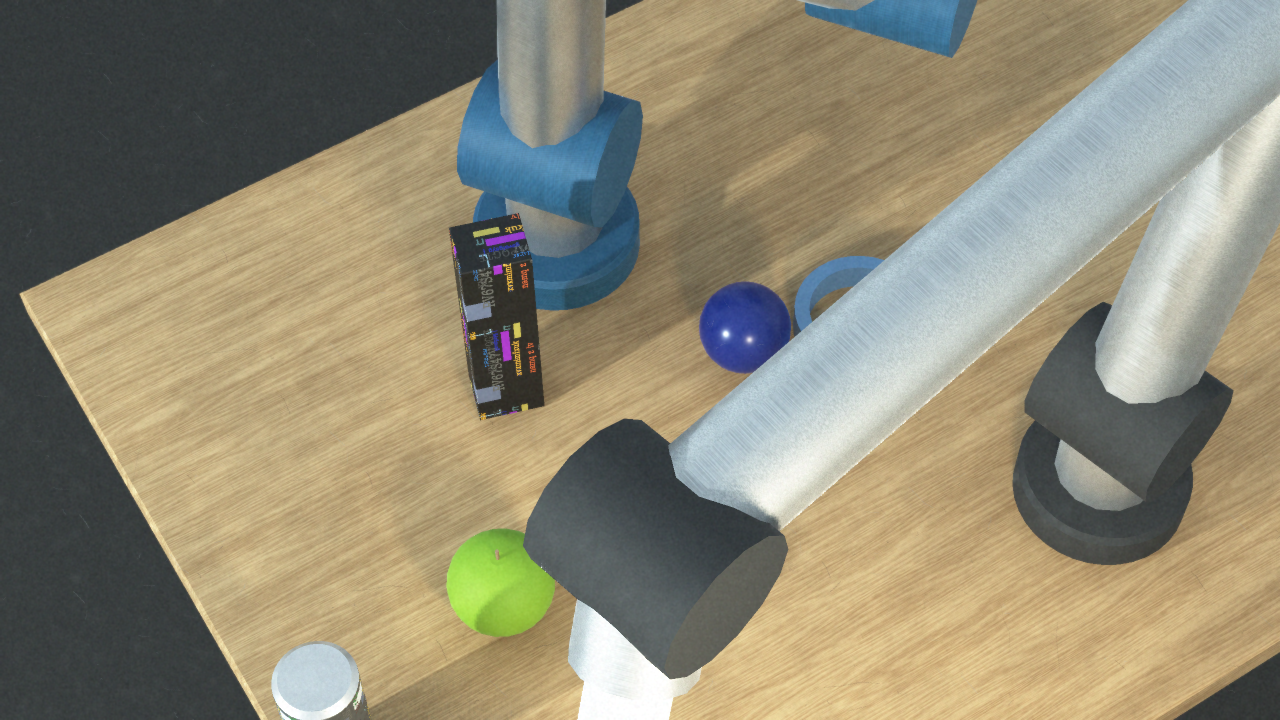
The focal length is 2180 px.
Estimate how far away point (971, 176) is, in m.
1.70
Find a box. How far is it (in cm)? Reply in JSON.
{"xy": [498, 315], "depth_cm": 147.3}
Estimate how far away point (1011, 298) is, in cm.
111.8
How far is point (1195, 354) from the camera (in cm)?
136.0
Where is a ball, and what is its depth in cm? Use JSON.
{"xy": [744, 326], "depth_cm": 154.5}
